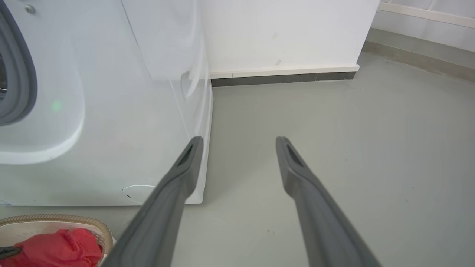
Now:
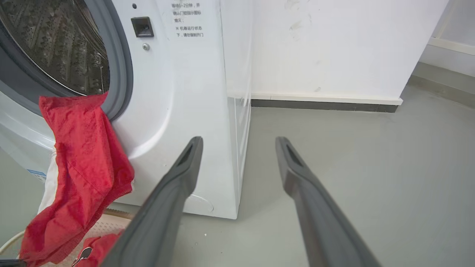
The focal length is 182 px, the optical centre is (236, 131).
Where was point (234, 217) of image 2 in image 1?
[199, 201]
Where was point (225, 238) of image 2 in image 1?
[193, 225]
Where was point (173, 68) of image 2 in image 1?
[65, 31]
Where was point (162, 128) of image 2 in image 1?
[82, 113]
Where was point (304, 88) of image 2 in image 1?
[265, 62]
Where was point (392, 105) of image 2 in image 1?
[350, 72]
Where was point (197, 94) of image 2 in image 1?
[108, 64]
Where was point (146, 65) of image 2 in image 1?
[38, 35]
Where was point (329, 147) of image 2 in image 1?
[293, 119]
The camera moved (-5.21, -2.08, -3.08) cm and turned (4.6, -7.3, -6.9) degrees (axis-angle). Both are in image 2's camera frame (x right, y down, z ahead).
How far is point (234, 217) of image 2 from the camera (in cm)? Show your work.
Match in image 1: (199, 201)
Lens distortion: small
Corrected for the turn = (199, 201) rotated by (-4.6, 7.3, 6.9) degrees = (213, 213)
Parallax in x = 213 - 234 = -21 px
Pixels from centre = 213 - 236 = -23 px
Depth = (focal length * move right - pixels from centre * move ahead) / parallax = (182 * (-5.21) - (-23) * (-3.08)) / (-21) = (-948.22 - 70.84) / (-21) = -1019.06 / (-21) = 48.5 cm
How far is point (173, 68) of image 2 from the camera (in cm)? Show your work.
Match in image 1: (65, 31)
Lens distortion: too large to triangulate
Depth ≈ 22.6 cm
